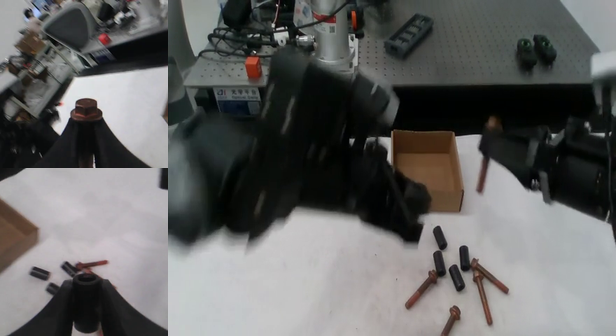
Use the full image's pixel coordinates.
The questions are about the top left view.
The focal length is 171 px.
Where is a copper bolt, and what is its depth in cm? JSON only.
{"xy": [86, 108], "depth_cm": 9.5}
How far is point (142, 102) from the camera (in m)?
0.384
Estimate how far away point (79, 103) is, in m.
0.098
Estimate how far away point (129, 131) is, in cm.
35.8
